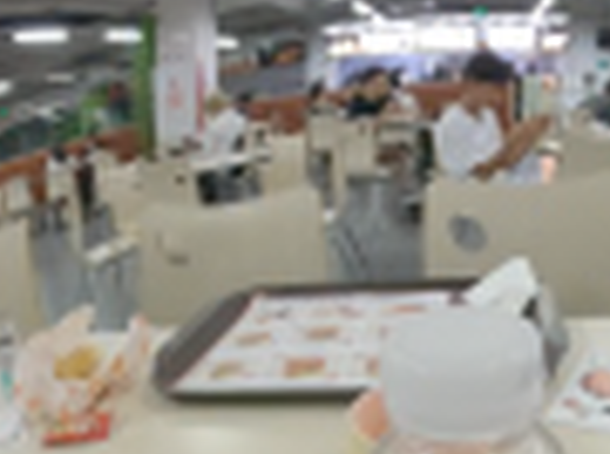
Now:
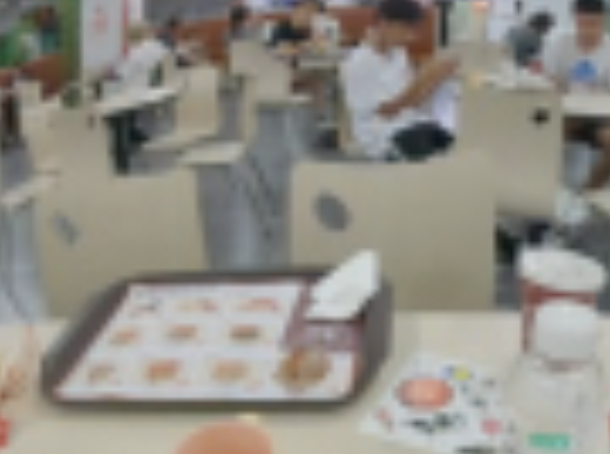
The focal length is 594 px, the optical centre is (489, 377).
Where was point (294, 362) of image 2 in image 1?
hidden
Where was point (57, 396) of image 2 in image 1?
[174, 390]
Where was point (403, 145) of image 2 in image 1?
hidden
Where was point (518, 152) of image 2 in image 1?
out of view
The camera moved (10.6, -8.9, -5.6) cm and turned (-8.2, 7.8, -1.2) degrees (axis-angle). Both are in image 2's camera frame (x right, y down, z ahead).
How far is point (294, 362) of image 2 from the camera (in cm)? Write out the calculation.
In image 1: hidden, so can't triangulate
Depth ≈ 63.1 cm
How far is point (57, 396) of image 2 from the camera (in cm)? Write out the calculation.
In image 1: (174, 390)
Lens distortion: too large to triangulate
Depth ≈ 53.2 cm
